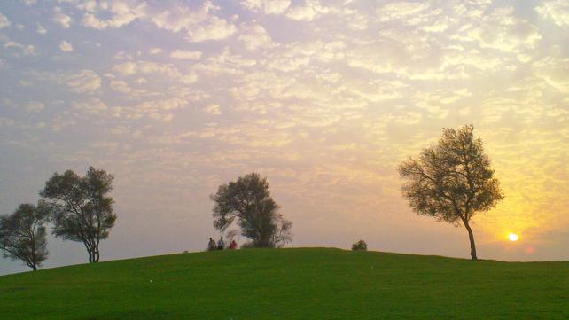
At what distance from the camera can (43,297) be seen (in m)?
36.5

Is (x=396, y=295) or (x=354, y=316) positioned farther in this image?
(x=396, y=295)

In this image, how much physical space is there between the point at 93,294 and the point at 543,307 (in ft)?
93.2

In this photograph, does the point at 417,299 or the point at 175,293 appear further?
the point at 175,293

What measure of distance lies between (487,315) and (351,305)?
7113mm

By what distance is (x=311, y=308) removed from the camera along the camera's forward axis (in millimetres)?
27500

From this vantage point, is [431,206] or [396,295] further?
[431,206]

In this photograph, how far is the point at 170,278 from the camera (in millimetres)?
44188

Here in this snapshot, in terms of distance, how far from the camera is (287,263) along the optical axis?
52.2 m

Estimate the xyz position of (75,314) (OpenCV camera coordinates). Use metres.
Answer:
(-11.62, 8.59, 28.92)

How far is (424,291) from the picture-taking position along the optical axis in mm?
32312

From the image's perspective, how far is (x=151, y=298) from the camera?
33.8 meters

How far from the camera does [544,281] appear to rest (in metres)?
34.4

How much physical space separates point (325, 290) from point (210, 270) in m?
17.4

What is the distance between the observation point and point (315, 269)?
152 feet

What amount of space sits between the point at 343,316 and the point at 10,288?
32383 mm

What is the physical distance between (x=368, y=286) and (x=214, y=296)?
10.4 meters

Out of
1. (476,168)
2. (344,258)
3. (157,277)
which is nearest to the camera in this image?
(157,277)

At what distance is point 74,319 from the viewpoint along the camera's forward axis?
1076 inches

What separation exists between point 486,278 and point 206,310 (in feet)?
69.5

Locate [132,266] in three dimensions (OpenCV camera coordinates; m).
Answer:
(-16.72, 11.70, 57.12)

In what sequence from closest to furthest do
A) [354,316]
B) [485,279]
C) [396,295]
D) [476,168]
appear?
[354,316]
[396,295]
[485,279]
[476,168]

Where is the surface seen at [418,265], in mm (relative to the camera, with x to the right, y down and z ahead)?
(12854, 10097, 49719)
